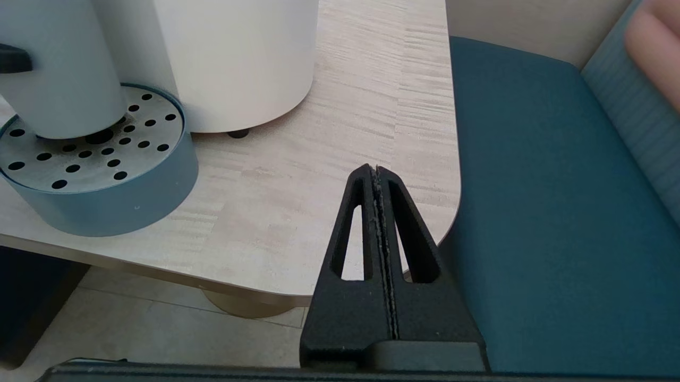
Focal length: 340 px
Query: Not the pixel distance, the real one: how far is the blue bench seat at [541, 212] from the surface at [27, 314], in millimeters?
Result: Approximately 1174 mm
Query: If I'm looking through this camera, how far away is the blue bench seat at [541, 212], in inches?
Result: Approximately 25.8 in
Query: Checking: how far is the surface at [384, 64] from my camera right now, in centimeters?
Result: Approximately 44.8 cm
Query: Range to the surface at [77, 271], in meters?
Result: Approximately 0.943 m
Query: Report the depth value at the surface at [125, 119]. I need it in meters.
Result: Approximately 0.261 m
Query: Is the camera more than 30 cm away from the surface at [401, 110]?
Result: Yes
